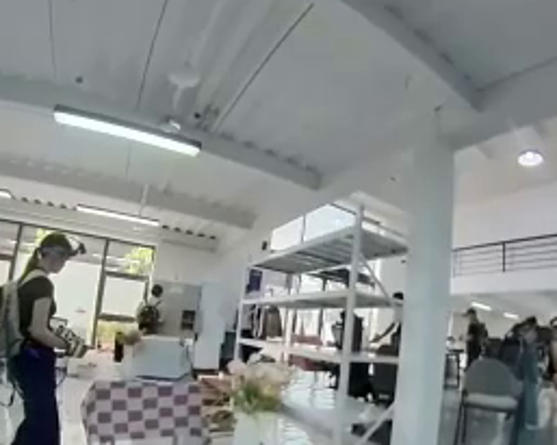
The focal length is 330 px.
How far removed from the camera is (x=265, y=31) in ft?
6.671

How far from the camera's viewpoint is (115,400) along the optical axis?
5.286 ft

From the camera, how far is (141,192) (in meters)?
4.511

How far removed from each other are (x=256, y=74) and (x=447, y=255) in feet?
6.096

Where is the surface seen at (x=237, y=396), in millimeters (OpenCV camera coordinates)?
(-110, 400, 700)

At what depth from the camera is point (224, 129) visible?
3.126 meters

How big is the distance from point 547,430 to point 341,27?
4.076 meters

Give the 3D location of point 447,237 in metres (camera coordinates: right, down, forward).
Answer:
(1.153, 0.063, 2.075)

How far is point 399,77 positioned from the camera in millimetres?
2171

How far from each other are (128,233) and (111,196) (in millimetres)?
713

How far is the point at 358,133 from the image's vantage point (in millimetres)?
2889

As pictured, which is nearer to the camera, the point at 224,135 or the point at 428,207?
the point at 428,207

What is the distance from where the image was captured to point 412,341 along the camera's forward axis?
6.078 feet

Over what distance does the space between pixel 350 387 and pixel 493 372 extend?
1302 millimetres

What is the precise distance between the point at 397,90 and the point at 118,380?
261.6 centimetres

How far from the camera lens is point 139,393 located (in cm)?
166.7

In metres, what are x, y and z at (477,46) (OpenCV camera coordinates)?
(1.128, -1.135, 1.734)

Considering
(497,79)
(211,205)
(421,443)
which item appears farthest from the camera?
(211,205)

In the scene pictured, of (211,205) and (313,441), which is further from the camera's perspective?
(211,205)

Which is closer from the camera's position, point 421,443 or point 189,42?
point 421,443

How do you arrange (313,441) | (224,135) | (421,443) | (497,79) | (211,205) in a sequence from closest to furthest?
(421,443) < (497,79) < (313,441) < (224,135) < (211,205)

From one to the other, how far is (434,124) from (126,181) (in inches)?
149.74

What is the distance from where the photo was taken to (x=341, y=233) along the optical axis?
2.233m
